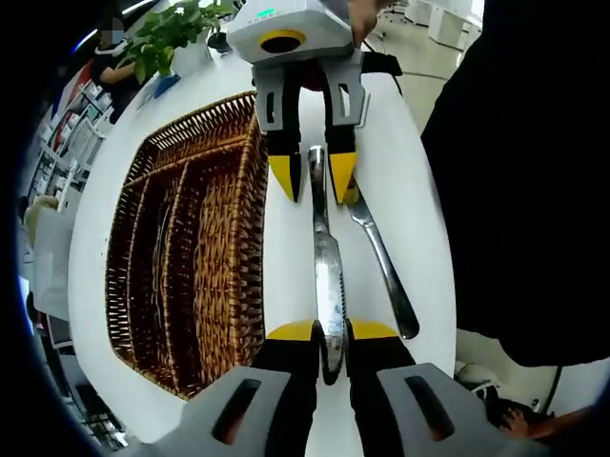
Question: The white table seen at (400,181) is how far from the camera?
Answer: 0.198m

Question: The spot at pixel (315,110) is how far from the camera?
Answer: 0.240m

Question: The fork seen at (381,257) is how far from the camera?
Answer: 0.177m

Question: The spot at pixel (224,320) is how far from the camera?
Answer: 0.171m

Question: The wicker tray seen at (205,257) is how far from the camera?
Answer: 0.191m

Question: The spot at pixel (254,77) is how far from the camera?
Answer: 0.115m

